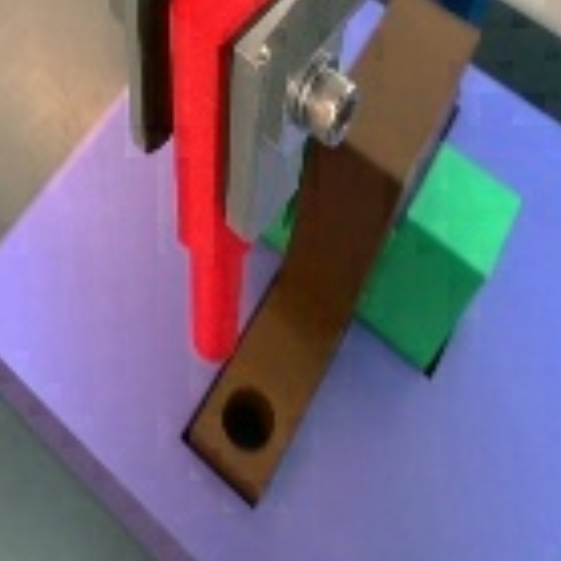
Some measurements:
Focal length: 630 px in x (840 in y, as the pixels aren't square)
How far off is the spot at pixel (328, 324) from whoever took this picture (m)?
Roughly 0.249 m.

In this photo, does the spot at pixel (272, 26) lie less than 0.2 m from the point the shot was taken from? Reply YES or NO.
YES

Out of the spot at pixel (50, 2) and the spot at pixel (337, 373), which one is the farther away?
It's the spot at pixel (50, 2).

The spot at pixel (183, 445) — depth (m)?
It's about 0.231 m away.

which is deeper the spot at pixel (46, 119) or the spot at pixel (498, 437)
The spot at pixel (46, 119), I'd say.

